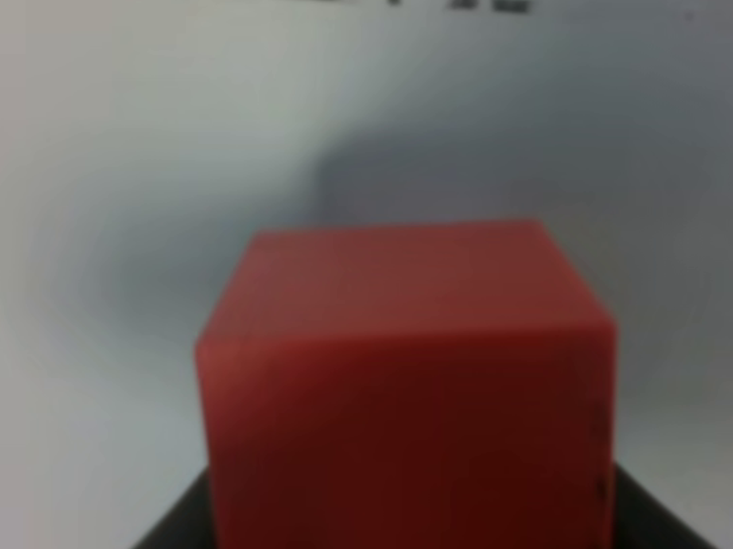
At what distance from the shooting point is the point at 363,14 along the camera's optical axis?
0.470 feet

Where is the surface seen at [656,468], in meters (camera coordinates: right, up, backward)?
(0.060, -0.040, -0.168)

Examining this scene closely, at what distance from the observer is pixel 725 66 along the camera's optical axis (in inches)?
5.77

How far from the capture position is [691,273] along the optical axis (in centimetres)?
15.8

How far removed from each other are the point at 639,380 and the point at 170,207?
98 millimetres

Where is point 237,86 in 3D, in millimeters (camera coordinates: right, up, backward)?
(-23, 34, -148)

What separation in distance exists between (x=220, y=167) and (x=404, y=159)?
1.37 inches

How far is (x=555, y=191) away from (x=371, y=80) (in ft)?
0.134

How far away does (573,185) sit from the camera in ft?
0.506

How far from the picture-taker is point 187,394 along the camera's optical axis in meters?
0.167

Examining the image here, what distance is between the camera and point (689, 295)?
6.27 inches

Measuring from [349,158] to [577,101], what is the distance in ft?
0.141

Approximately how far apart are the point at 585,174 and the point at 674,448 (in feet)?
0.197

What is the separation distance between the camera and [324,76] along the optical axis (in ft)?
0.482

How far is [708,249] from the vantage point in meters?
0.157

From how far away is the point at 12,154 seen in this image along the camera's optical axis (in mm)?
155

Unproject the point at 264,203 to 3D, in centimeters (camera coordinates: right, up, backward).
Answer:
(-1.9, 1.3, -15.5)
